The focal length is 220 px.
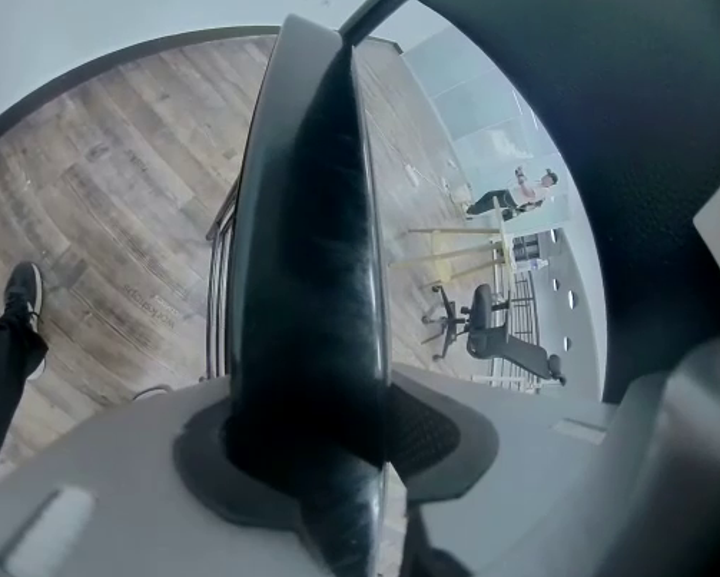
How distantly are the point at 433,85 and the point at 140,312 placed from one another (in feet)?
16.59

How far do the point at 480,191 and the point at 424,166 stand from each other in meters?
3.09

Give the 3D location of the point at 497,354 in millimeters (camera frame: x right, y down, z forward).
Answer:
(1030, 512, 1501)

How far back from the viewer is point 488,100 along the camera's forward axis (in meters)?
2.87

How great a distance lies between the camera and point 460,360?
2.47 m

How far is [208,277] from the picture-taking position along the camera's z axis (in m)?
0.60

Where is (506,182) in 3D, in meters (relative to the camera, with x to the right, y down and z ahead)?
(3.308, -2.235, 4.019)

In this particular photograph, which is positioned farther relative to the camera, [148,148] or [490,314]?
[490,314]

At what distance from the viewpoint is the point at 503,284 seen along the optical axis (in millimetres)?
4822

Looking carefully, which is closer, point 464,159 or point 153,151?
point 153,151

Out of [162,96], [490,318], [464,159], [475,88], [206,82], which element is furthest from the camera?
[464,159]

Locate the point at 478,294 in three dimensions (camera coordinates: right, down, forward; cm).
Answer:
(95.9, 6.3, 166.5)

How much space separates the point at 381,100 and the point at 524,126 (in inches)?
138.68

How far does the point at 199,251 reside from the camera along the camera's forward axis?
576mm

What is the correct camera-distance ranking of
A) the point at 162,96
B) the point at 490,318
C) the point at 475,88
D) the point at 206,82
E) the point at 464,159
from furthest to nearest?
the point at 464,159 → the point at 475,88 → the point at 490,318 → the point at 206,82 → the point at 162,96

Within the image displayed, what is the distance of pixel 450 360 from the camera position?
7.224ft

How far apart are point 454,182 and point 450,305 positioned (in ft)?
8.25

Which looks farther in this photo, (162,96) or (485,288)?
(485,288)

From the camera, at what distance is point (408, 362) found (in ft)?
5.10

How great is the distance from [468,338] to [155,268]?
2013 mm

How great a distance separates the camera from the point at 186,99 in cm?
46.9

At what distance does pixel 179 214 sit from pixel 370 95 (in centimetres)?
193.0

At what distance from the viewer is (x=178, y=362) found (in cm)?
51.4
